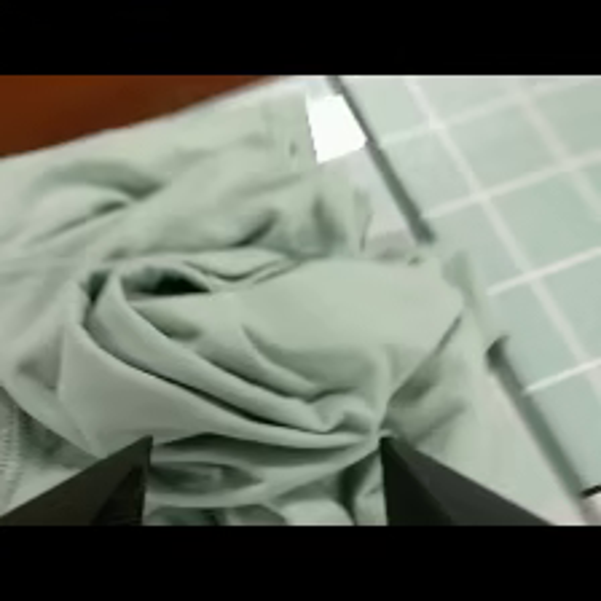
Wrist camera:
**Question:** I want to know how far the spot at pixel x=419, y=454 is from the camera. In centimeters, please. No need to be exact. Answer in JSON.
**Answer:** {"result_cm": 18}

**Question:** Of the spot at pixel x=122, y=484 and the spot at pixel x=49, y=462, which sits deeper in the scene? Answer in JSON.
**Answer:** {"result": "spot at pixel x=49, y=462"}

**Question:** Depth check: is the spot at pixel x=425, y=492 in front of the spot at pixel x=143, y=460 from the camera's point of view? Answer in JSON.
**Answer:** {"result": true}

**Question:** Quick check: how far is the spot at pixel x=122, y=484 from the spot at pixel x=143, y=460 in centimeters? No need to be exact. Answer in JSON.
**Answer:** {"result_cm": 2}

